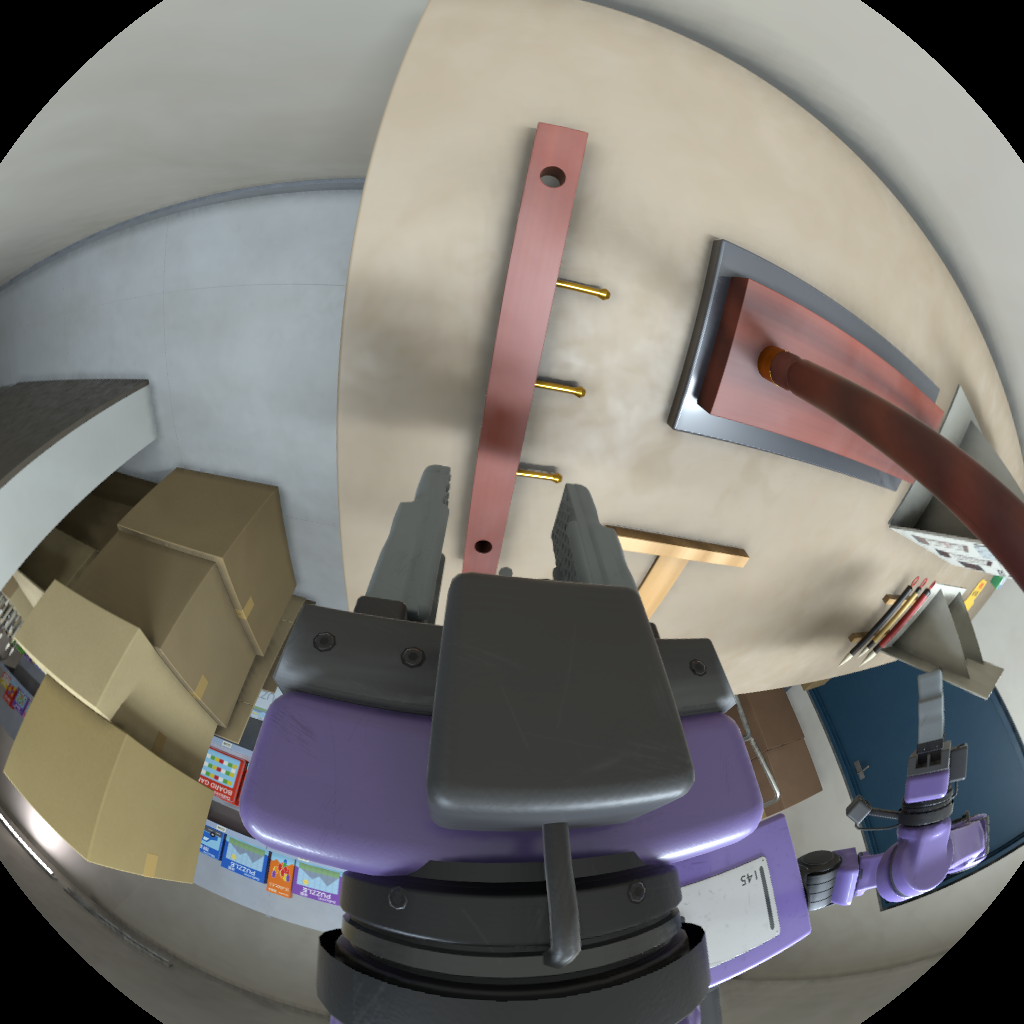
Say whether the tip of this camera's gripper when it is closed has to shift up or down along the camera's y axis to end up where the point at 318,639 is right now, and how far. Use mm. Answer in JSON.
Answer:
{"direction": "down", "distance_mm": 29}

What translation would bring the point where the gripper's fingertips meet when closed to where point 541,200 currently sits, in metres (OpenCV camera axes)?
(0.017, -0.139, -0.028)

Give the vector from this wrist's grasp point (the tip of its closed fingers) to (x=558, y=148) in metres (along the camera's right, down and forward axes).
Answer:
(0.025, -0.164, -0.045)

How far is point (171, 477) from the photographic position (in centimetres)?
98.5

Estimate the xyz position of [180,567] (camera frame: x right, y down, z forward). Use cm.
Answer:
(-93.2, 15.6, 74.9)

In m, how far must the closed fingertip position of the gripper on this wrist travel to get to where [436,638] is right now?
0.094

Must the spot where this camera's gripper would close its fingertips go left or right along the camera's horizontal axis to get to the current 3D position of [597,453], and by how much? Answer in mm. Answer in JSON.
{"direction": "right", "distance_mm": 57}

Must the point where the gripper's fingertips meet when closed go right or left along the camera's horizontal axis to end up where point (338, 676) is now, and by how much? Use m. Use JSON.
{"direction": "left", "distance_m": 0.028}

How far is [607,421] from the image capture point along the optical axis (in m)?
0.216

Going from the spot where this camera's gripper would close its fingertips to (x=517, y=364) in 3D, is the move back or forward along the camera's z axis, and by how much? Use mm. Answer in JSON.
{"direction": "forward", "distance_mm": 20}

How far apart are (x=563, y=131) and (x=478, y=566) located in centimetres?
26.5

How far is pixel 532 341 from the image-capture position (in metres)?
0.171

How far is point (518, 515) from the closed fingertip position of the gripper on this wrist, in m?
0.097

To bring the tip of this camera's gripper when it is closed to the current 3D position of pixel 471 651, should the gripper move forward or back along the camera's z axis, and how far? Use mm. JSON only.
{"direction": "back", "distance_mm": 114}

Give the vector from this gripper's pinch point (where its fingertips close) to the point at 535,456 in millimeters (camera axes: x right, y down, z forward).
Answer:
(18, -30, 71)

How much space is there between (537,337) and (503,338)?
0.055 ft

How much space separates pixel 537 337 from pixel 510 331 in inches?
0.54

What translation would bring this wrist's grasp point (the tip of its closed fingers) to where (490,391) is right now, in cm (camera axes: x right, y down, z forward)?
(-0.8, -5.8, 2.8)

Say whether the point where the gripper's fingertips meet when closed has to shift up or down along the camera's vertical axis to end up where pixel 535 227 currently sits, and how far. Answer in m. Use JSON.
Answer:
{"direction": "up", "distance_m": 0.128}

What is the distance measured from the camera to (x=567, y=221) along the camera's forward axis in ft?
0.446
